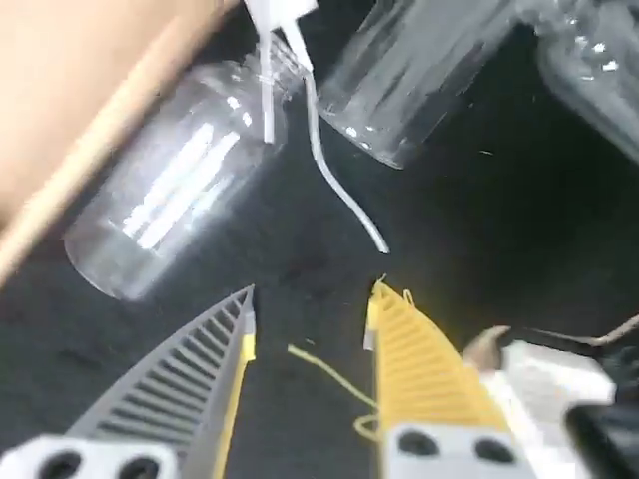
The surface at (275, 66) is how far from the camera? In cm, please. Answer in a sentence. Relative to the camera, the surface at (275, 66) sits at a depth of 20.5 centimetres.
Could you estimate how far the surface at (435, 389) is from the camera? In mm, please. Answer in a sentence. From where the picture was taken, the surface at (435, 389) is about 95 millimetres away.
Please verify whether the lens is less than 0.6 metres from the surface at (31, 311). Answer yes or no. yes
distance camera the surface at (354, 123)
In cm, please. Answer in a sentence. In this image, the depth of the surface at (354, 123) is roughly 21.6 centimetres.
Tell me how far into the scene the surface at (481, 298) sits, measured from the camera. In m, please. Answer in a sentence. From the viewpoint of this photo, the surface at (481, 298) is 0.252 metres away.
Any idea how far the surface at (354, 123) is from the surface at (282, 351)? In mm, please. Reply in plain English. Straight-line distance, the surface at (354, 123) to the surface at (282, 351): 136 millimetres.
